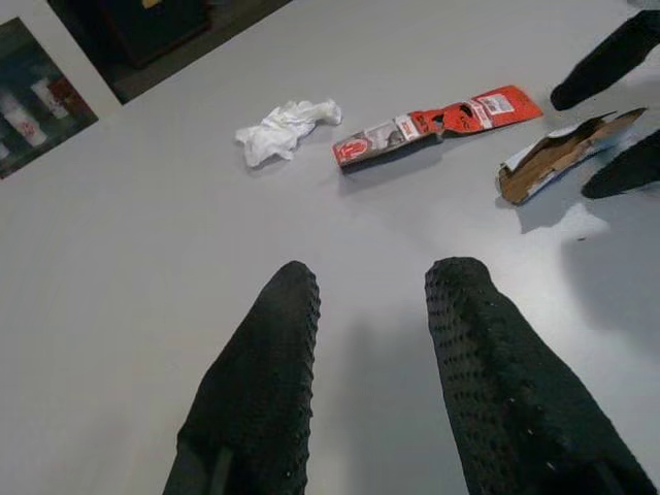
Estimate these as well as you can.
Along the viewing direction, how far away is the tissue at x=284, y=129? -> Approximately 37.9 cm
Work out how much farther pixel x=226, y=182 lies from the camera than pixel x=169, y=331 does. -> Approximately 10.0 cm
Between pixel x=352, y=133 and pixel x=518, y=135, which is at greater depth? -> Pixel x=352, y=133
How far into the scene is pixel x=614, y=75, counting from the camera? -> Approximately 22.0 cm
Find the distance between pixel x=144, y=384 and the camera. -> Approximately 25.2 cm
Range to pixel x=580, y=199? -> Approximately 25.4 cm
